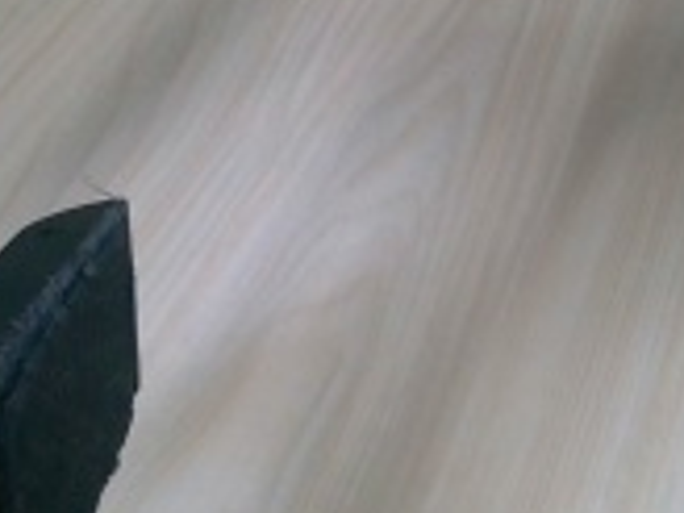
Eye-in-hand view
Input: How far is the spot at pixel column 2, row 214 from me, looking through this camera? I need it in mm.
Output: 331 mm.
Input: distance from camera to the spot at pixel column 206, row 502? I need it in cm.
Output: 27.6 cm.
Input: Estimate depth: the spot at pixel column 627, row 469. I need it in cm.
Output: 28.0 cm.
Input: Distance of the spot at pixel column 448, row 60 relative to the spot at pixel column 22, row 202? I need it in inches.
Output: 7.0 in.
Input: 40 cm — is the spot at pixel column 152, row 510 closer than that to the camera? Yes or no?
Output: Yes.
